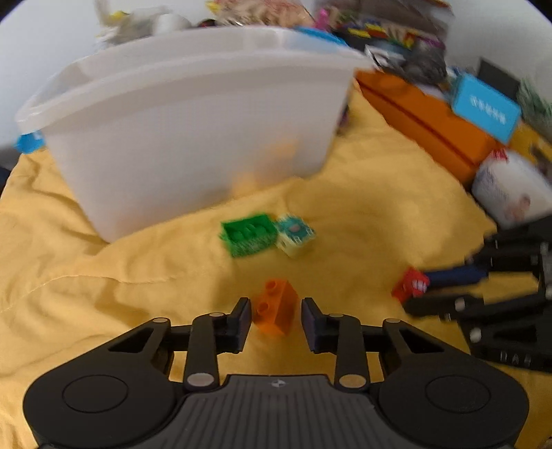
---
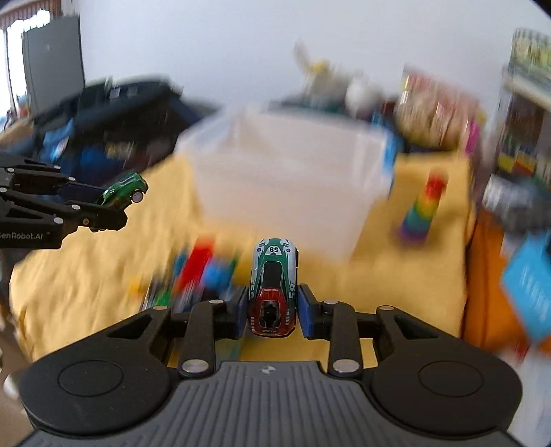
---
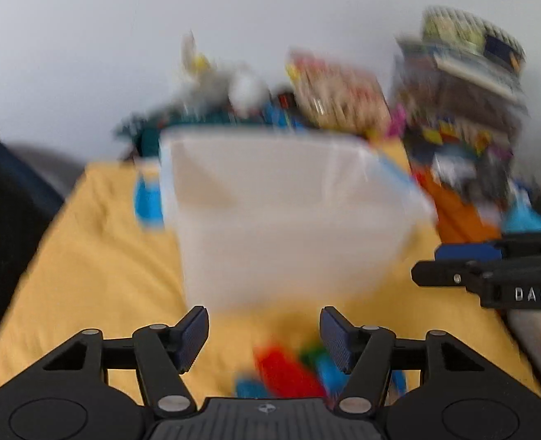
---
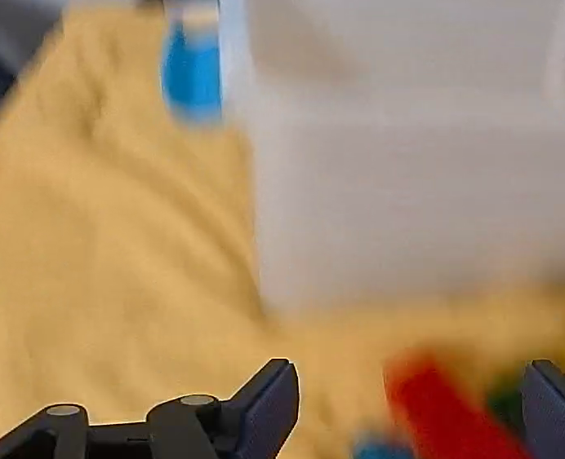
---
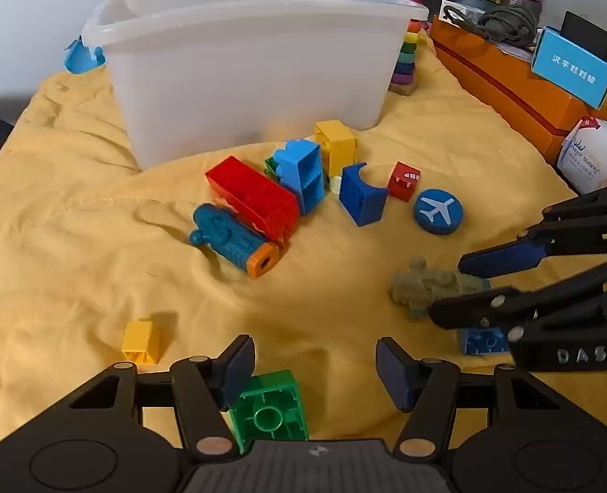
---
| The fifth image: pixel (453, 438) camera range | 5 inches |
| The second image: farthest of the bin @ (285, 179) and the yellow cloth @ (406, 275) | The yellow cloth |
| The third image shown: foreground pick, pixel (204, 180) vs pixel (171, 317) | Pixel (171, 317) |
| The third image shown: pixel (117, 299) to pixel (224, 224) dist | 6 inches |
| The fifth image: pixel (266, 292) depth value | 7 inches |
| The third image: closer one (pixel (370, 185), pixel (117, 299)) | Pixel (117, 299) |
